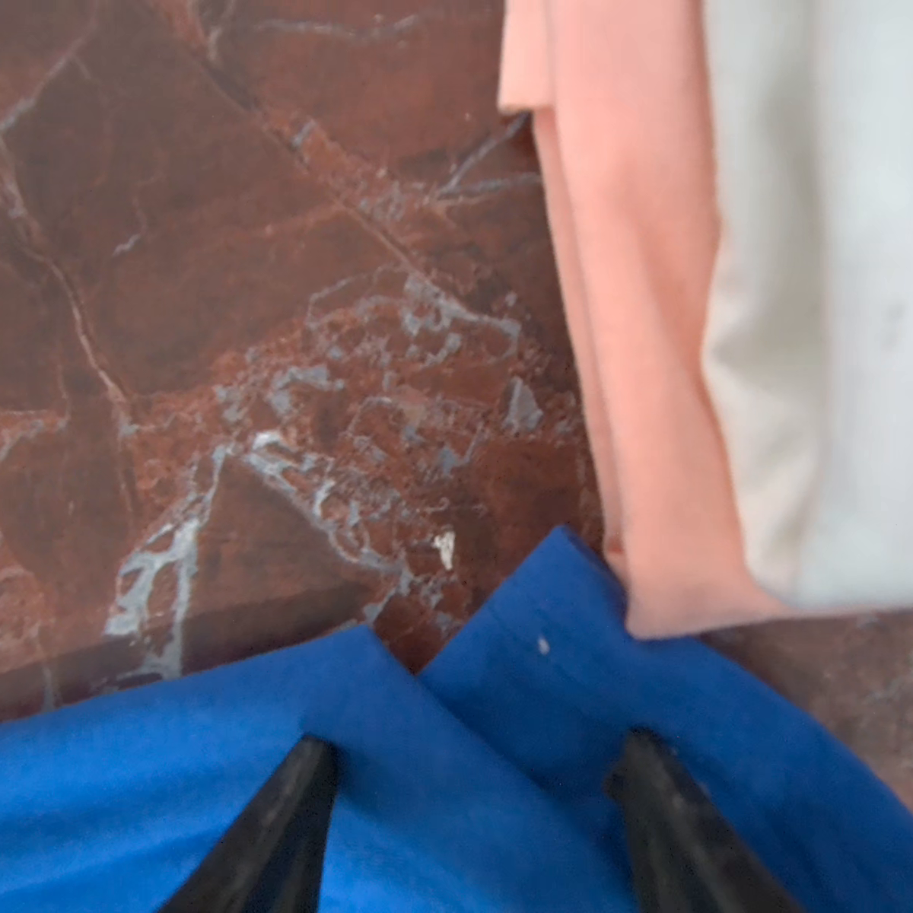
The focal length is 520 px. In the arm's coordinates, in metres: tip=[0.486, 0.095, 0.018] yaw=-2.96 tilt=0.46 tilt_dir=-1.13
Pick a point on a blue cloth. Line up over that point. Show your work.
Blue cloth: at (68, 809)
Spot straight below the gripper: (467, 753)
Gap right in the image: about -0.079 m
Gap up in the image: about -0.013 m
Image right, in the arm's axes = (cos(yaw), sin(yaw)) = (cos(-2.96), sin(-2.96)) = (-0.984, -0.181)
Image up, in the arm's axes = (-sin(yaw), cos(yaw)) = (0.181, -0.984)
Move = gap right * image right + gap up * image up = -0.079 * (-0.984, -0.181) + (-0.013) * (0.181, -0.984) = (0.075, 0.027) m
Target = tip + move = (0.486, 0.095) + (0.075, 0.027) = (0.561, 0.122) m
Distance to move = sqrt(0.075^2 + 0.027^2) = 0.080 m
Lined up before the move (within 0.02 m)? 0.080 >= 0.02, so no
